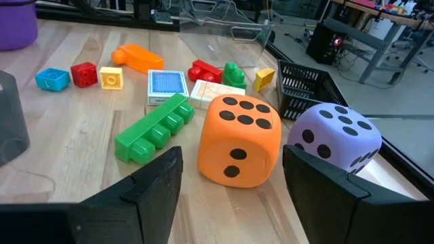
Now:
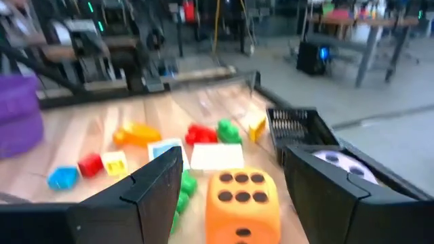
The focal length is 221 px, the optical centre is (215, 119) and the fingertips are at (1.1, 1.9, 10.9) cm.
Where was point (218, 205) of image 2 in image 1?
[218, 120]
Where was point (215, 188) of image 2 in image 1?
[217, 107]
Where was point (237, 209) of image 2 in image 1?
[237, 128]
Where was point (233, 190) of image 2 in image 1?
[236, 111]
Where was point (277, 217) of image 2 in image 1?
[278, 144]
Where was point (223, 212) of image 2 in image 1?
[223, 128]
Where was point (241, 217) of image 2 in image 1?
[241, 135]
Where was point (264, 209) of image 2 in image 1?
[265, 134]
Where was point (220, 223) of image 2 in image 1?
[217, 139]
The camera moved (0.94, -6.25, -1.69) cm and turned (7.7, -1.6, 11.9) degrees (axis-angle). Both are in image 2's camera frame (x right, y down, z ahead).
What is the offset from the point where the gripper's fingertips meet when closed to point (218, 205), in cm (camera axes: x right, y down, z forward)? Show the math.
Match in image 1: (218, 120)
Lens distortion: small
Corrected for the turn = (218, 120) rotated by (-7.7, 1.6, -11.9) degrees = (227, 148)
Disparity in y = 148 - 205 = -57 px
Pixels from centre = 148 - 119 = 29 px
Depth = (focal length * move down - pixels from centre * move ahead) / disparity = (221 * (-6.25) - 29 * (-1.69)) / (-57) = (-1381.25 - (-49.01)) / (-57) = -1332.24 / (-57) = 23.4 cm
Right of the camera = (x - centre x) * depth / focal length = (218 - 215) * 23.4 / 221 = 0.3 cm
Down from the camera = (y - centre y) * depth / focal length = (205 - 119) * 23.4 / 221 = 9.1 cm
Offset = (right, down, depth) - fingertips = (0.3, 9.1, 23.4) - (1.1, 1.9, 10.9) = (-0.8, 7.2, 12.5) cm
Between the fingers? no
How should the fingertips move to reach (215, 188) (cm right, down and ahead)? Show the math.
Match in image 1: (217, 107)
Lens distortion: small
Corrected for the turn = (217, 107) rotated by (-7.7, 1.6, -11.9) degrees = (224, 136)
Disparity in y = 136 - 188 = -52 px
Pixels from centre = 136 - 119 = 17 px
Depth = (focal length * move down - pixels from centre * move ahead) / disparity = (221 * (-6.25) - 17 * (-1.69)) / (-52) = (-1381.25 - (-28.73)) / (-52) = -1352.52 / (-52) = 26.0 cm
Right of the camera = (x - centre x) * depth / focal length = (215 - 215) * 26.0 / 221 = 0.0 cm
Down from the camera = (y - centre y) * depth / focal length = (188 - 119) * 26.0 / 221 = 8.1 cm
Offset = (right, down, depth) - fingertips = (0.0, 8.1, 26.0) - (1.1, 1.9, 10.9) = (-1.1, 6.2, 15.1) cm
Between the fingers? no
